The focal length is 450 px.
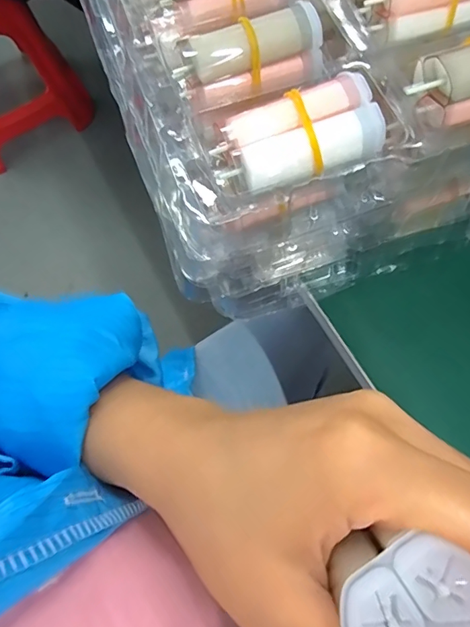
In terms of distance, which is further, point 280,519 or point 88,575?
point 88,575

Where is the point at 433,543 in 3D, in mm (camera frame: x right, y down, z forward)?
(48, 55, 123)

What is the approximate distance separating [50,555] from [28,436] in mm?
57

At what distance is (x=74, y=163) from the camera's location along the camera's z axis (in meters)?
1.122

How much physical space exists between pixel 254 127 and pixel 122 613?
189 mm

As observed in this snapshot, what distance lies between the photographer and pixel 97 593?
17.3 centimetres

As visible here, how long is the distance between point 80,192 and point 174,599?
1121mm

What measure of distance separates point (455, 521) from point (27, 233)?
1261 millimetres

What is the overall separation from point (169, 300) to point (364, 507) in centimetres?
109.1

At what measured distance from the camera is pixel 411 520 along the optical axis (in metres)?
0.123

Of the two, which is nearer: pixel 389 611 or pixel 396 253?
pixel 389 611

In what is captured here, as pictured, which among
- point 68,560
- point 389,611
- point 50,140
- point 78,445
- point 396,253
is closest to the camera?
point 389,611

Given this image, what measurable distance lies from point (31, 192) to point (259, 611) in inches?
47.92

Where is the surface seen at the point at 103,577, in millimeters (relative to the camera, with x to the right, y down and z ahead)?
(-48, 93, 177)

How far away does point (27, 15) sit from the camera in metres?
0.839

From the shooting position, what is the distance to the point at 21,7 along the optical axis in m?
0.812

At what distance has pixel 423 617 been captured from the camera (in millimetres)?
122

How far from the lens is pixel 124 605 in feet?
0.586

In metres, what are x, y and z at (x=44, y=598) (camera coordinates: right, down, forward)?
(-0.063, 0.091, 0.161)

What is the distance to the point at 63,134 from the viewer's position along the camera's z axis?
1085 millimetres

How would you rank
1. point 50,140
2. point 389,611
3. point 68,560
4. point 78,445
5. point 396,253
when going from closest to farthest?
point 389,611 → point 68,560 → point 78,445 → point 396,253 → point 50,140

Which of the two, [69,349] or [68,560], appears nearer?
[68,560]

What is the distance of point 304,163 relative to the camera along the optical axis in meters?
0.182
